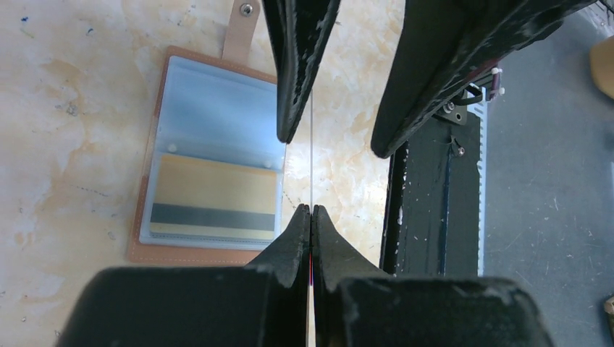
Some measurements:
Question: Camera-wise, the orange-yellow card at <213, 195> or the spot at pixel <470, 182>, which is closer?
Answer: The orange-yellow card at <213, 195>.

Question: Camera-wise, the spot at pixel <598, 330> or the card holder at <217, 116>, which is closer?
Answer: The card holder at <217, 116>.

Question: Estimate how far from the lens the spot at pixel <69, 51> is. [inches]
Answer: That's 8.1 in.

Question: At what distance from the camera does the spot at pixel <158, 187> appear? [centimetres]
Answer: 20.8 cm or so.

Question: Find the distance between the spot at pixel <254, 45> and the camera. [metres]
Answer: 0.271 m, roughly.

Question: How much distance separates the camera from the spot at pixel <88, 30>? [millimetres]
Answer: Maybe 214 mm.

